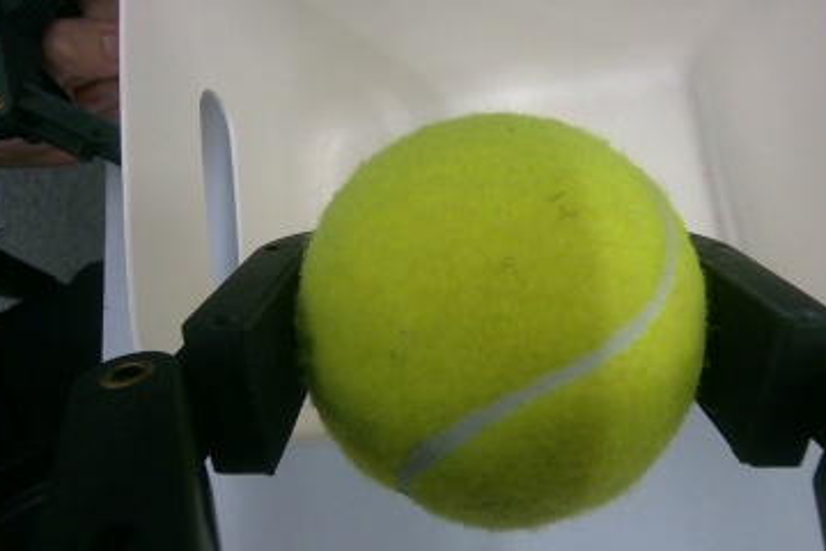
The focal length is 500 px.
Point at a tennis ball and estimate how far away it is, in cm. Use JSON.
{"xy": [499, 322], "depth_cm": 6.6}
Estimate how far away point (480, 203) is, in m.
0.071
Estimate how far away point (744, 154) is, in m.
0.263
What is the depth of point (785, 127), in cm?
23.5
